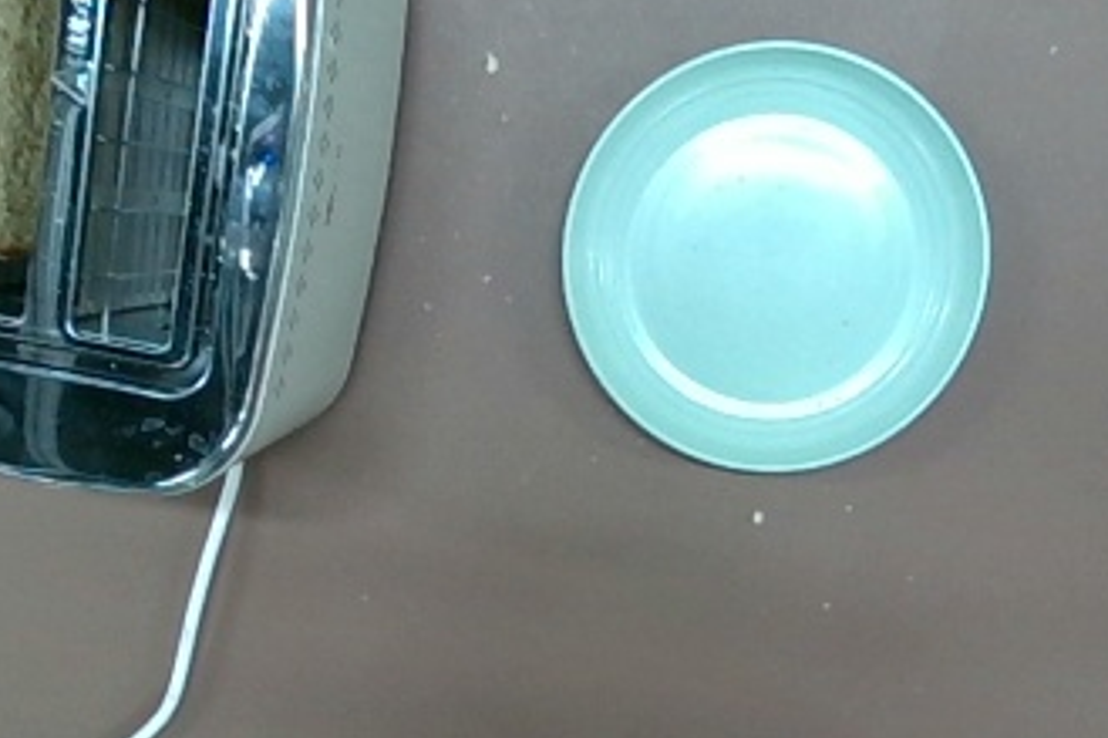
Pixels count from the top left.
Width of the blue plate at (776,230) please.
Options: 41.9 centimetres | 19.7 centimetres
19.7 centimetres
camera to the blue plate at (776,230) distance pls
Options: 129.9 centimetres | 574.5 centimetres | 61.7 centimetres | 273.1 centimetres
61.7 centimetres
